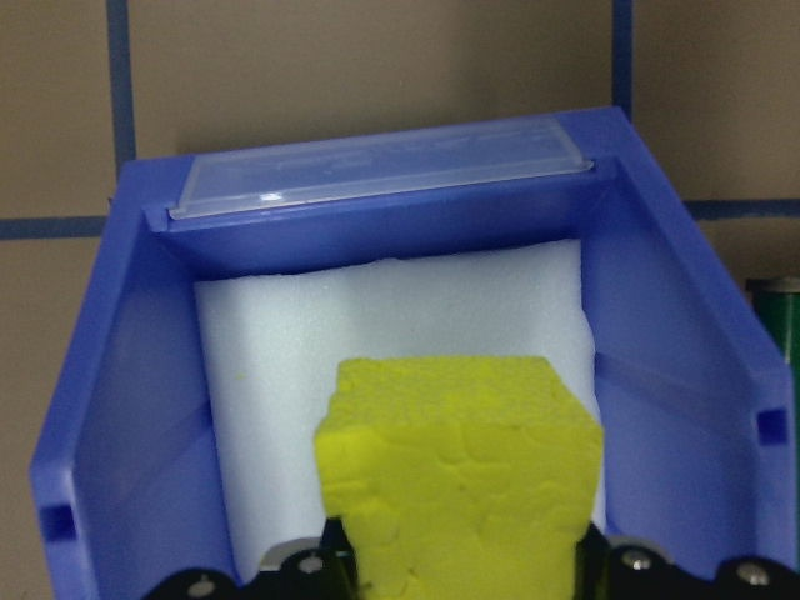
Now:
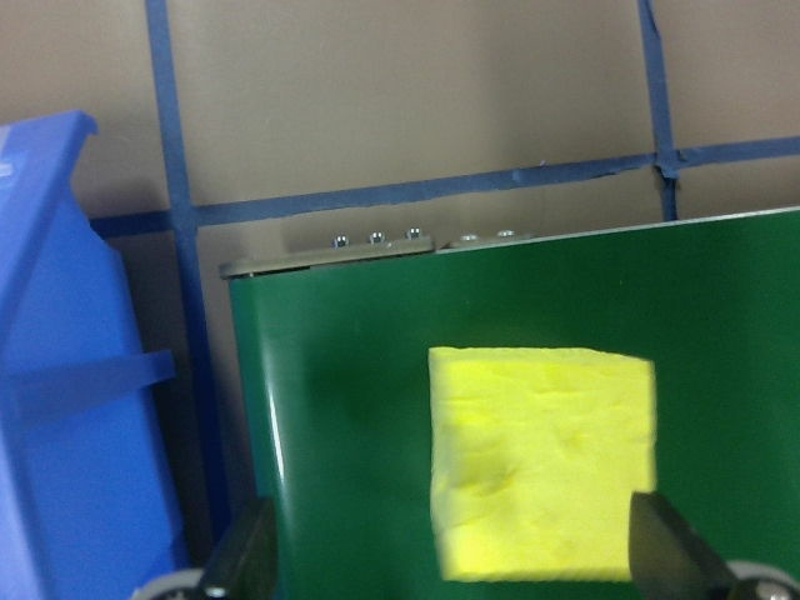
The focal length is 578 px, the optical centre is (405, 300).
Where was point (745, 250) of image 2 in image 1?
out of view
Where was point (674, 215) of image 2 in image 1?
out of view
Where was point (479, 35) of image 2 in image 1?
out of view
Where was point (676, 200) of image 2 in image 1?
out of view
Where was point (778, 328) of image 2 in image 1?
out of view
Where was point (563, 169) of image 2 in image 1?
out of view
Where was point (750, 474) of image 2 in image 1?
out of view
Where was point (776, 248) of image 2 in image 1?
out of view
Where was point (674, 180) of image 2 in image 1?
out of view
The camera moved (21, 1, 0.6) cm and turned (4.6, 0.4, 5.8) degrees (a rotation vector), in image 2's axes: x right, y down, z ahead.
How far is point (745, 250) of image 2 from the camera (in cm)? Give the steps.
Match in image 1: out of view, so can't triangulate
Depth ≈ 22.5 cm
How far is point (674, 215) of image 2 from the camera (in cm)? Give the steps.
Match in image 1: out of view, so can't triangulate
Depth ≈ 29.4 cm
